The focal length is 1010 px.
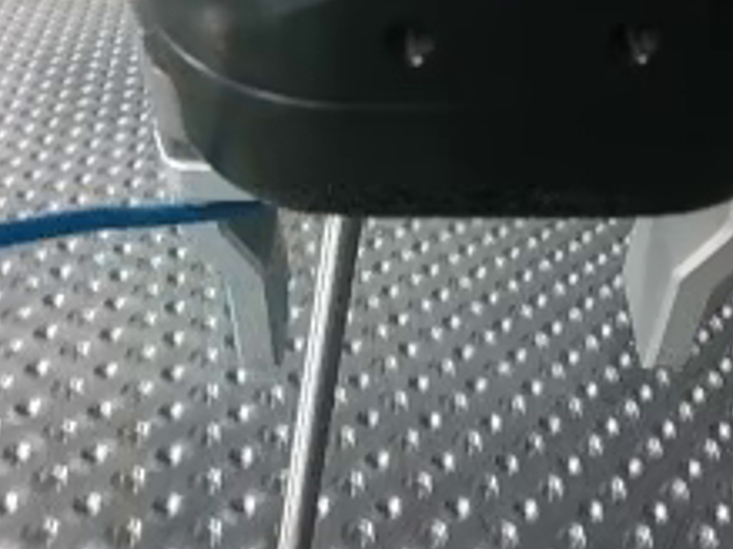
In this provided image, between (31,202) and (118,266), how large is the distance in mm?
60

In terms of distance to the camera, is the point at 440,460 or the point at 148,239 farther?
the point at 148,239

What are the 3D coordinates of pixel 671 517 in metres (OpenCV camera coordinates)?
(0.089, 0.071, 0.293)

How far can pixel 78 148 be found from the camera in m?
0.460

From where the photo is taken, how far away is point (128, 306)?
0.350 m

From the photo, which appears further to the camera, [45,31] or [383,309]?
[45,31]

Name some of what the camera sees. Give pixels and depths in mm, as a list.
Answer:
- post (309,416): 220 mm

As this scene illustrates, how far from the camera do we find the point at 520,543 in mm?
274

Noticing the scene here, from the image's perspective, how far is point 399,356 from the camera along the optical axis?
0.347m

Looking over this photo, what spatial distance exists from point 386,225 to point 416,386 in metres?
0.115

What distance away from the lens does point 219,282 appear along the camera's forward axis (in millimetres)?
373

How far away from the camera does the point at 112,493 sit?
26.8cm

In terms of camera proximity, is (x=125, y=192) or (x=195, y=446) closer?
(x=195, y=446)

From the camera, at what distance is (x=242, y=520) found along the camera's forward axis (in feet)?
0.873

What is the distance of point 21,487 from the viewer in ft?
0.871

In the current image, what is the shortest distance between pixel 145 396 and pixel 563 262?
7.83 inches

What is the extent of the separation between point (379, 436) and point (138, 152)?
0.723 ft

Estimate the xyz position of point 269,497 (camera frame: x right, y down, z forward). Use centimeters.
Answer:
(-2.6, 6.0, 27.5)
